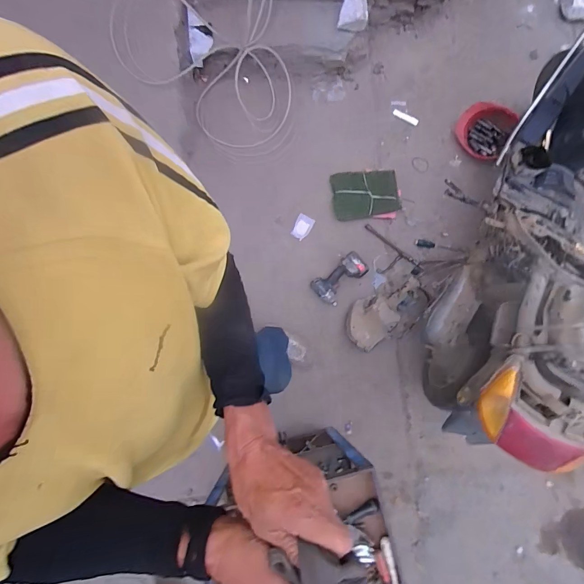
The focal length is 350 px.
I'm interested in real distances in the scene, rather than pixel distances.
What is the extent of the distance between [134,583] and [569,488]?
170.4 centimetres

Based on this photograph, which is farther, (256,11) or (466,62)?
(466,62)

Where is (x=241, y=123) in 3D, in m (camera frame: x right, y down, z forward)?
(-0.231, -0.771, 1.628)

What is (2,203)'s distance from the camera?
169 millimetres

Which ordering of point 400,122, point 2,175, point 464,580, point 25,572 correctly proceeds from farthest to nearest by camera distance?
point 400,122
point 464,580
point 25,572
point 2,175

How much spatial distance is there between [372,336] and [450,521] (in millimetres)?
743

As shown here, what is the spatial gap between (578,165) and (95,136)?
1727 millimetres

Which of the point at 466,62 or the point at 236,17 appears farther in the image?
the point at 466,62

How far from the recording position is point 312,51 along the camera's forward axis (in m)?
1.626

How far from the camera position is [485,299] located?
3.914ft

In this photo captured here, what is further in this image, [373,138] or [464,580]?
[373,138]

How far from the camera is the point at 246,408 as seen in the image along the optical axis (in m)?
0.377

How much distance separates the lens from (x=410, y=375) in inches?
56.14

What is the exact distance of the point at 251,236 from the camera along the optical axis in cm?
155.6

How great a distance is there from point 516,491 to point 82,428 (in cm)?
168.2

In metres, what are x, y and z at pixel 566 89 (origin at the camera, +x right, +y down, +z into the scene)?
(0.987, -0.729, 1.275)

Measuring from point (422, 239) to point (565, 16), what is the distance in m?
1.450

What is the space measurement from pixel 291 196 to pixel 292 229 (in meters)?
0.159

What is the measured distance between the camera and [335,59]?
5.396 ft

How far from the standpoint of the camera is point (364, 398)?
4.793 ft

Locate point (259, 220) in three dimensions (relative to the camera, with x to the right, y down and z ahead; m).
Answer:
(-0.143, -0.317, 1.575)

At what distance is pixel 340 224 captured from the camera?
62.62 inches

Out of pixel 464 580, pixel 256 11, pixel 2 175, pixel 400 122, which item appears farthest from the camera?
pixel 400 122
